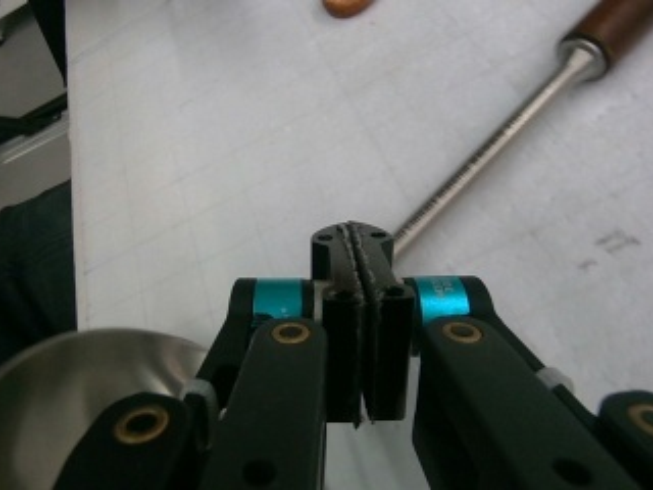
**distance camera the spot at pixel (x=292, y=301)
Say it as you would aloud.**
Seven centimetres

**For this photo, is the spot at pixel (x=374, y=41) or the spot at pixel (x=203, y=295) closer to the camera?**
The spot at pixel (x=203, y=295)

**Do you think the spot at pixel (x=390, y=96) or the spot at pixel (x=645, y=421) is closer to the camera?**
The spot at pixel (x=645, y=421)

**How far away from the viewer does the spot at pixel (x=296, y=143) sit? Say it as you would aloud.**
Sixteen centimetres

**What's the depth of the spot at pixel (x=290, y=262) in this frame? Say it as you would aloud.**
Fourteen centimetres

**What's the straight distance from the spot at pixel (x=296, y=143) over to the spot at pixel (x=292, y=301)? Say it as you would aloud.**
Ten centimetres

